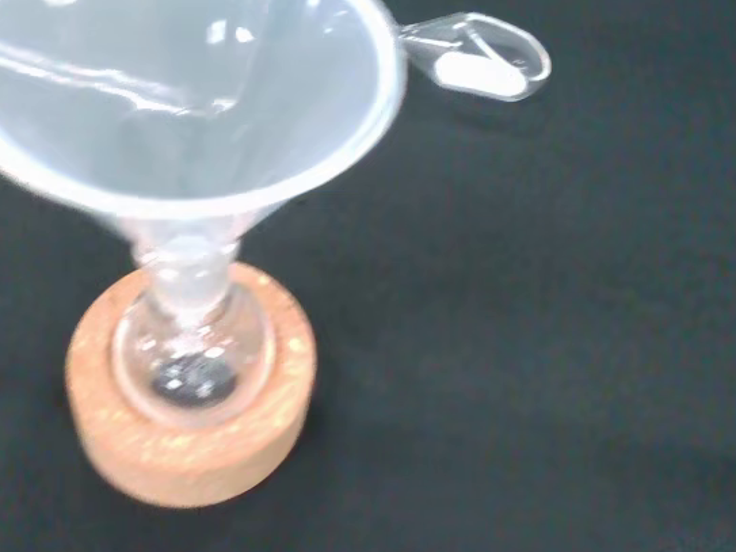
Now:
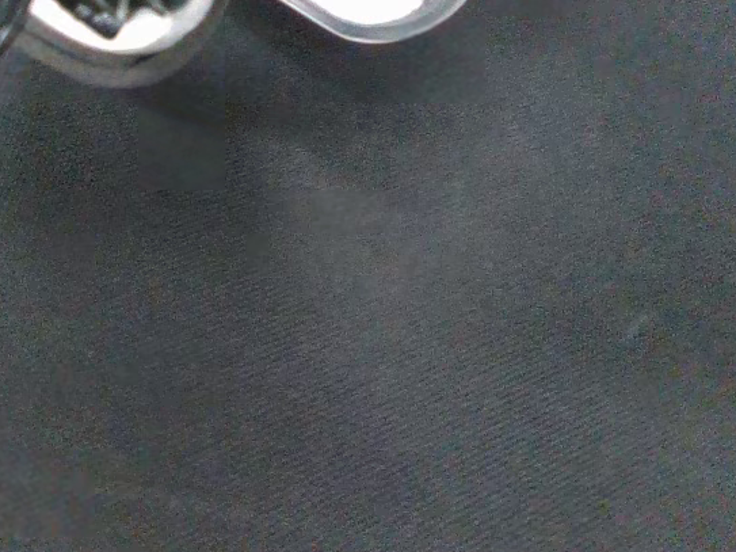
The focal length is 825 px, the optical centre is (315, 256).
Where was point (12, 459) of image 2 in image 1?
[420, 235]
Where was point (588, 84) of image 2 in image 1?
[591, 132]
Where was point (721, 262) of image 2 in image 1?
[643, 188]
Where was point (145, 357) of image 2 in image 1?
[451, 212]
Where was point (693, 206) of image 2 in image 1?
[632, 171]
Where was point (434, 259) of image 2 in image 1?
[538, 187]
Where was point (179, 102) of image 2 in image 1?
[448, 143]
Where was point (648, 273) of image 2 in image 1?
[615, 191]
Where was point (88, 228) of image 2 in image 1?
[428, 179]
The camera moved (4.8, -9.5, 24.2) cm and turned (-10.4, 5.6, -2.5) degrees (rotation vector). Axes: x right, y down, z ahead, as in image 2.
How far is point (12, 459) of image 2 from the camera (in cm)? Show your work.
Same point in image 1: (420, 235)
Lens distortion: small
With the camera's turn undone = (420, 235) rotated by (10.4, -5.6, 2.5) degrees = (344, 86)
Disparity in y = 86 - 459 = -373 px
Pixels from centre = 86 - 256 = -170 px
Depth = (focal length * move down - pixels from centre * move ahead) / disparity = (825 * (-9.5) - (-170) * 24.2) / (-373) = (-7837.5 - (-4114)) / (-373) = -3723.5 / (-373) = 10.0 cm
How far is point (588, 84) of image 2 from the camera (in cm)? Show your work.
Same point in image 1: (591, 132)
Lens distortion: small
With the camera's turn undone = (591, 132) rotated by (10.4, -5.6, 2.5) degrees = (522, -11)
Disparity in y = -11 - 84 = -95 px
Pixels from centre = -11 - 256 = -267 px
Depth = (focal length * move down - pixels from centre * move ahead) / disparity = (825 * (-9.5) - (-267) * 24.2) / (-95) = (-7837.5 - (-6461.4)) / (-95) = -1376.1 / (-95) = 14.5 cm
